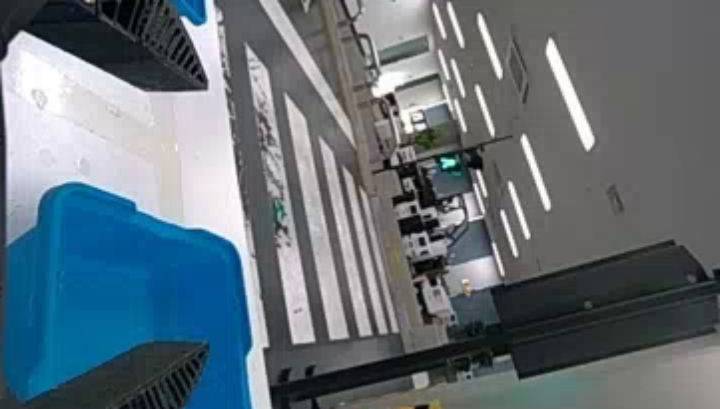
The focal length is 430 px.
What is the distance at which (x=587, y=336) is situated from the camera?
151.7 cm

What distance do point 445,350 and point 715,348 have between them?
55.56 inches

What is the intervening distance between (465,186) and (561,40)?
14.974ft

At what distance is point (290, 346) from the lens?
2560mm

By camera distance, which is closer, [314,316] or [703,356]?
[703,356]

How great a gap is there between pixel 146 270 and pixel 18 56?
0.723 feet

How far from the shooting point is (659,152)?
3.138 meters

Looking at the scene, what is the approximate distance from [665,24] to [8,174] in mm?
3375

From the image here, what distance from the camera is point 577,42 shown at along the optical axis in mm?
3955

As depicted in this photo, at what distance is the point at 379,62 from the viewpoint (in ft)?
27.088

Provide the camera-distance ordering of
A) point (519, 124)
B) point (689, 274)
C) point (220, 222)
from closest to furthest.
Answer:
1. point (220, 222)
2. point (689, 274)
3. point (519, 124)

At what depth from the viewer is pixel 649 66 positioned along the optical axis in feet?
9.705

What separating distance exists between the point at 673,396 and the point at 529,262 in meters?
6.444

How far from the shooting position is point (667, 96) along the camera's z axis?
2.846m

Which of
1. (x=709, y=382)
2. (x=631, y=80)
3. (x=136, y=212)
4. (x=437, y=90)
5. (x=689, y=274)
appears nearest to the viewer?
(x=136, y=212)

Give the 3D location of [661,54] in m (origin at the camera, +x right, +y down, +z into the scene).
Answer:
(1.966, -0.978, 2.790)

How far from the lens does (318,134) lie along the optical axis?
15.791 feet

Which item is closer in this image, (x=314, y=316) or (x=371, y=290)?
(x=314, y=316)

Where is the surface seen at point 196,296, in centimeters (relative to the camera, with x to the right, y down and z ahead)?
(-17.5, 9.8, 46.2)

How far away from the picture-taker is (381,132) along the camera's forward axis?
8218mm

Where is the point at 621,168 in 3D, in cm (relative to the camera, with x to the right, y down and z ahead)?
(232.7, -31.9, 380.3)

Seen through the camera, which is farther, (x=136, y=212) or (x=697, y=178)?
(x=697, y=178)

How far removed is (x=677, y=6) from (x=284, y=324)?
2.990 metres
